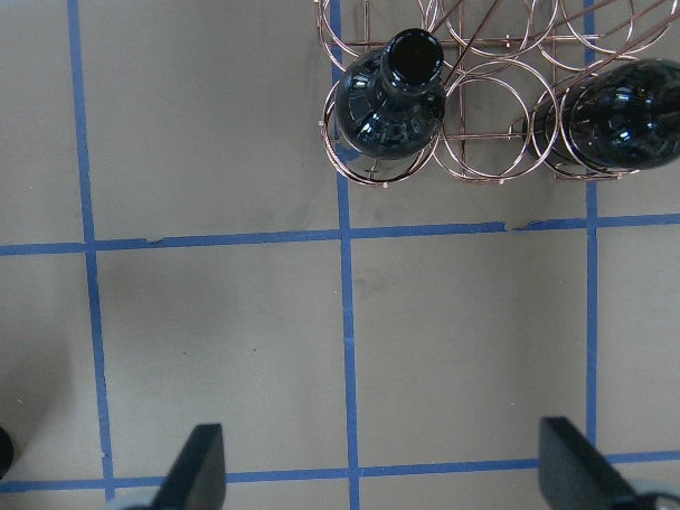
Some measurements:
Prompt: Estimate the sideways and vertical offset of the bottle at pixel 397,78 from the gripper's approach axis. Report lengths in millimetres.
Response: 14 mm right and 125 mm up

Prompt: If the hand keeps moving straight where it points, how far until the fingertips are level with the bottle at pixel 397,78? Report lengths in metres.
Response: 0.086 m

